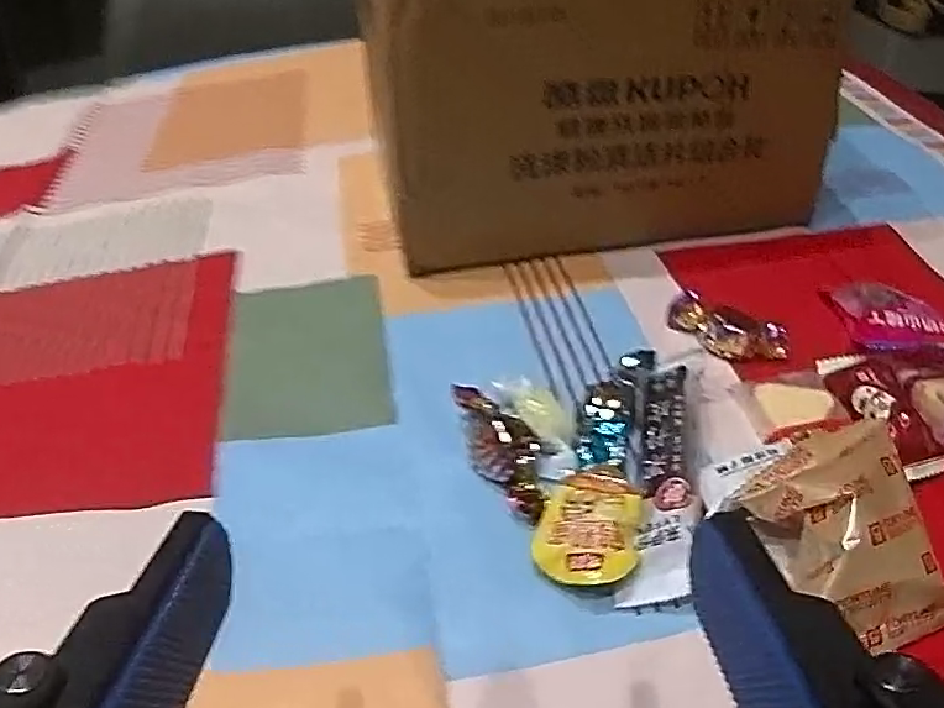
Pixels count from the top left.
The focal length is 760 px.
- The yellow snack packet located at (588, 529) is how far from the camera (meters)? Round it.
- roughly 0.23 m
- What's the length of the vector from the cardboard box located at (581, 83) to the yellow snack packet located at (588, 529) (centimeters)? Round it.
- roughly 19 cm
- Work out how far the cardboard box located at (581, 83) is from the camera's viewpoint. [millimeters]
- roughly 323 mm
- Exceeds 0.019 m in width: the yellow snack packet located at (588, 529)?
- yes
